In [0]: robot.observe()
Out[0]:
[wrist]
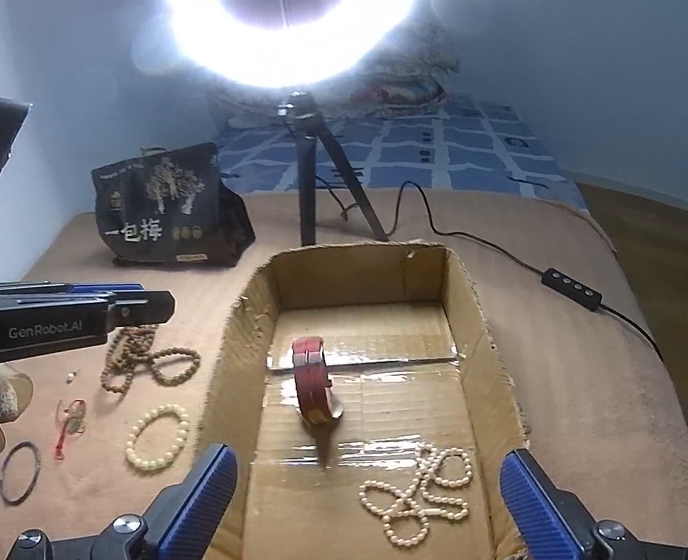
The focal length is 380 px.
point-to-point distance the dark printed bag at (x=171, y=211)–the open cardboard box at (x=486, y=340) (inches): 15.7
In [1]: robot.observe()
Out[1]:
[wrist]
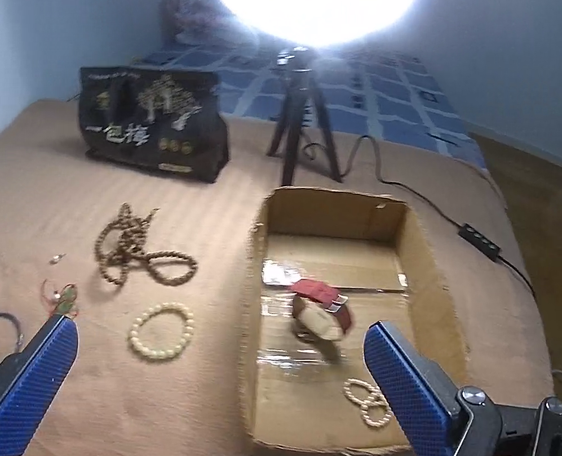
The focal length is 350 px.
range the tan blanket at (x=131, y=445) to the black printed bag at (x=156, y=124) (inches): 15.8
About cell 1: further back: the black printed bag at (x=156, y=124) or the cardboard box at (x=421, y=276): black printed bag
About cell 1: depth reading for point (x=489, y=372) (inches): 11.6
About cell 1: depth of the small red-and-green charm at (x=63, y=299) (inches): 11.9
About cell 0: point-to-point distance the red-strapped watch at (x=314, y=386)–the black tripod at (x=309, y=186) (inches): 9.4
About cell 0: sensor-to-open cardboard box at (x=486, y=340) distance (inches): 9.4
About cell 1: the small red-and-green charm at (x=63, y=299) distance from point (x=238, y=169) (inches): 12.1
